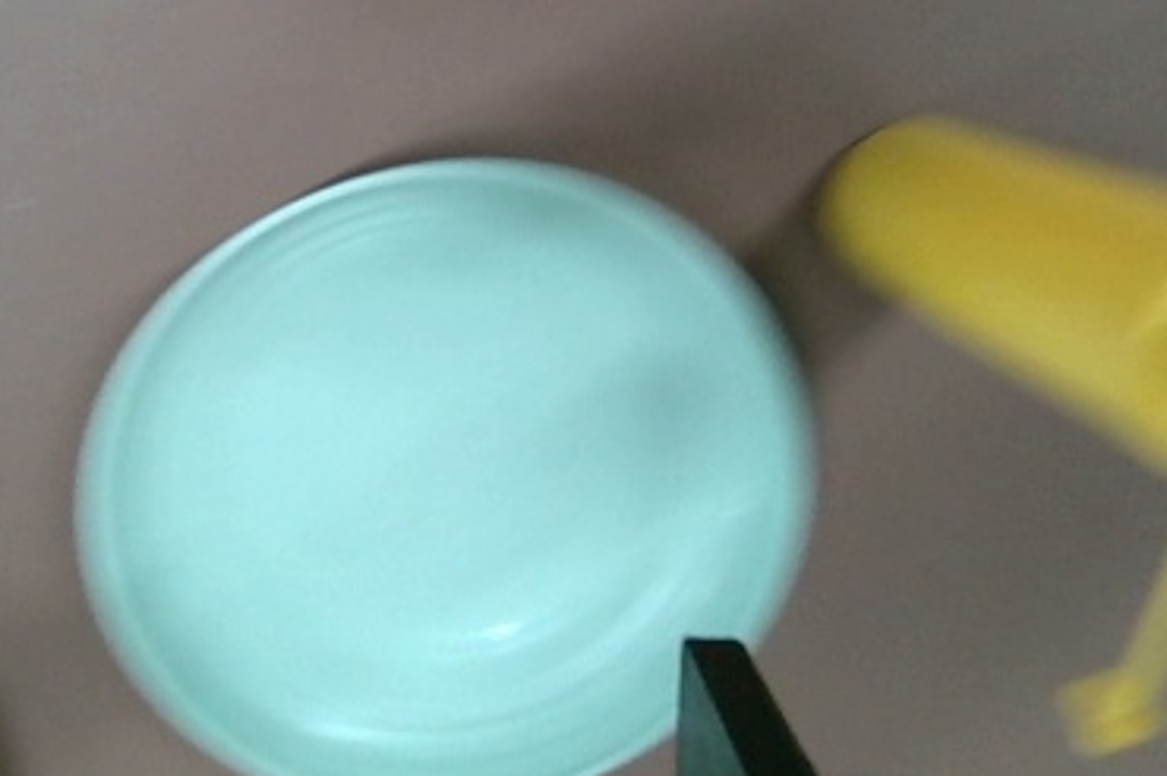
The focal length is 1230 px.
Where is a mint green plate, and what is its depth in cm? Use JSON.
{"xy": [452, 443], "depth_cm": 35.7}
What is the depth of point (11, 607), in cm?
36.7
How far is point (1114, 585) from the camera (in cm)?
39.6
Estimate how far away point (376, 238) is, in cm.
33.3
